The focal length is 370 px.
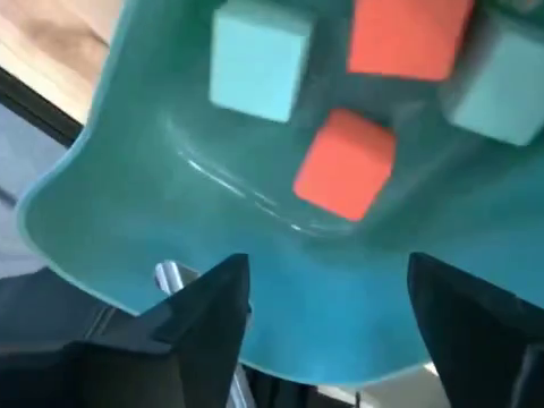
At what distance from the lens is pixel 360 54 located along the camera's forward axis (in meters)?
0.107

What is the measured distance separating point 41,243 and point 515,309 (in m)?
0.137

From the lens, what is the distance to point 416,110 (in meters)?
0.149

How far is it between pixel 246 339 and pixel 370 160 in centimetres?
9.3

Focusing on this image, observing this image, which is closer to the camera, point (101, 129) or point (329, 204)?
point (101, 129)

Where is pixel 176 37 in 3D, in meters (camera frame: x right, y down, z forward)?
(-0.034, -0.059, 0.133)

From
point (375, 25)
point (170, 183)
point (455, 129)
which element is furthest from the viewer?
point (170, 183)

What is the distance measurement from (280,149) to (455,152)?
7.8 cm

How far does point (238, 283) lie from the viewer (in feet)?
0.300

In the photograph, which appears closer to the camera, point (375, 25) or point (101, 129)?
point (375, 25)

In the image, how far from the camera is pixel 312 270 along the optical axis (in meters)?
0.192

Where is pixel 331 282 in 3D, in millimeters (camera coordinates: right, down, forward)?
(31, 41, 189)

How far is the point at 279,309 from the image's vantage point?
0.572 feet

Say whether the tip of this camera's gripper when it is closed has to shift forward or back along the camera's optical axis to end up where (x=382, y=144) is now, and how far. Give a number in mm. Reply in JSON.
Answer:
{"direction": "forward", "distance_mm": 34}

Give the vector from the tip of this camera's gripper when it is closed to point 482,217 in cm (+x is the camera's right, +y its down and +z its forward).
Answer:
(6.3, -1.4, 2.9)

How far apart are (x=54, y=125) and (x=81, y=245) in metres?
0.088

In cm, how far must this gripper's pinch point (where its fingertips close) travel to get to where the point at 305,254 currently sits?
8.9

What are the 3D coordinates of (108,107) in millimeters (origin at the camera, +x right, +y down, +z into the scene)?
(-52, -31, 121)

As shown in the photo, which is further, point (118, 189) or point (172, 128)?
point (172, 128)

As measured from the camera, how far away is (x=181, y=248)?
16.6 cm

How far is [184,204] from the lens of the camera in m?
0.175

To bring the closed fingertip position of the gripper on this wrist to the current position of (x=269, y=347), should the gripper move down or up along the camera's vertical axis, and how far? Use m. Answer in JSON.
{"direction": "down", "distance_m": 0.044}

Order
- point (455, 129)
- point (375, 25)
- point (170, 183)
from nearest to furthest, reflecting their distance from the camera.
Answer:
point (375, 25), point (455, 129), point (170, 183)

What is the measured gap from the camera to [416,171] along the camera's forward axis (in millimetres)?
167

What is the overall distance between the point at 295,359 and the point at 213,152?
0.341 feet

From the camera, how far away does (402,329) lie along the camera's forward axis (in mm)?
152

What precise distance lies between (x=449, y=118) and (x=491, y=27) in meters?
0.029
